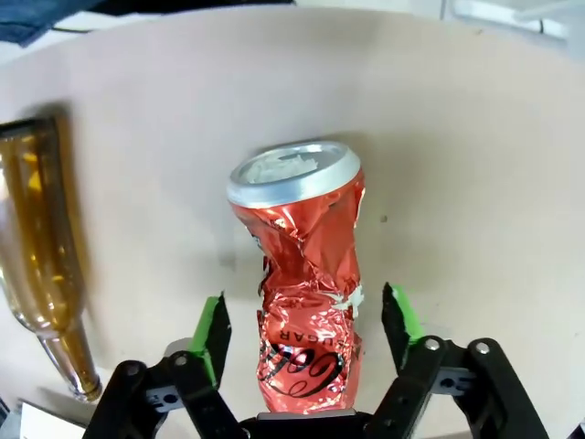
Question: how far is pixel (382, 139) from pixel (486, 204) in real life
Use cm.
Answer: About 6 centimetres.

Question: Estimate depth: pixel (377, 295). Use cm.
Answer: About 15 centimetres.

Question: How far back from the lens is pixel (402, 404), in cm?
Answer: About 7 centimetres.

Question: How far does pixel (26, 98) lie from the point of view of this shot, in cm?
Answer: About 12 centimetres.

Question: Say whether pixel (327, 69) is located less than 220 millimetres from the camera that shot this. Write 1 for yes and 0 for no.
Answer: 1

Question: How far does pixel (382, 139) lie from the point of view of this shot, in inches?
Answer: About 5 inches.

